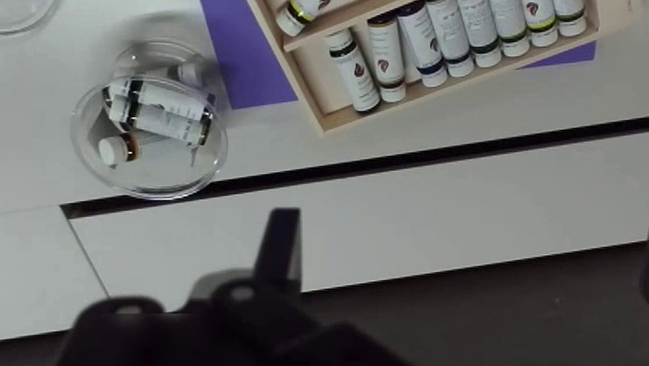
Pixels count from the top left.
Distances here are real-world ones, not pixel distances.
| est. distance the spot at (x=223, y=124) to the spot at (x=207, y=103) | 2.3 cm |
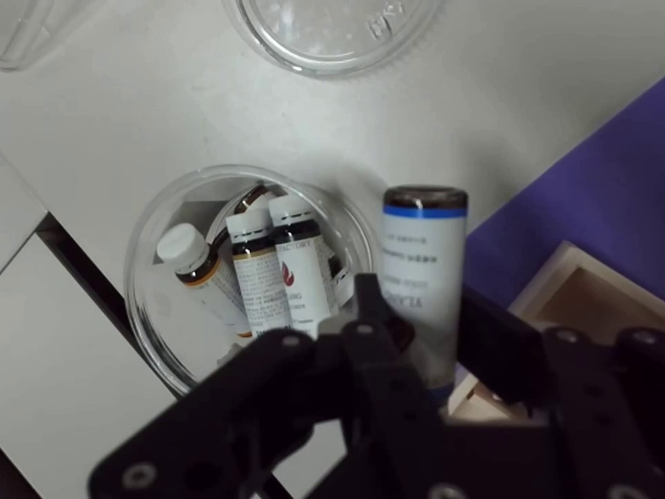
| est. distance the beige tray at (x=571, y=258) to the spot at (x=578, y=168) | 4.9 cm |
